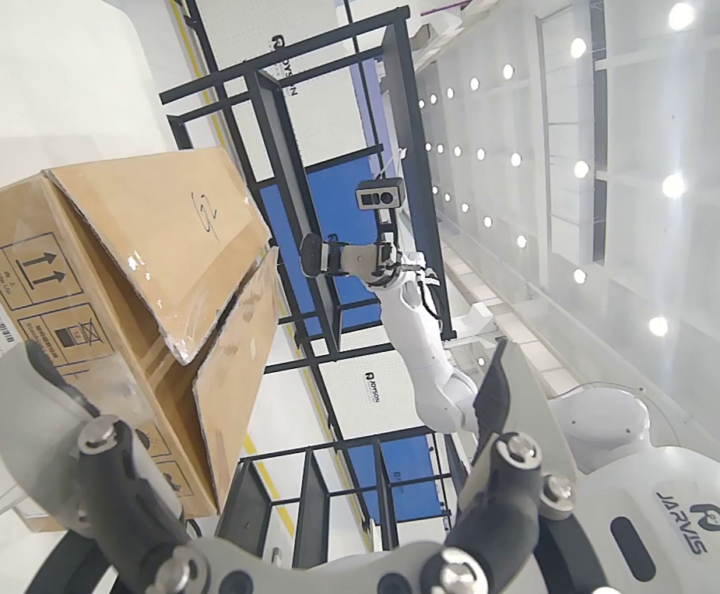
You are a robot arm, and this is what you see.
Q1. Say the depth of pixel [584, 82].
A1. about 4.60 meters

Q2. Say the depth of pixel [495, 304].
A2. about 6.49 meters

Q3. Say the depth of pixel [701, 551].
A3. about 0.33 meters

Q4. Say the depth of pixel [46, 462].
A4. about 0.07 meters

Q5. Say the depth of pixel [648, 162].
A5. about 4.25 meters

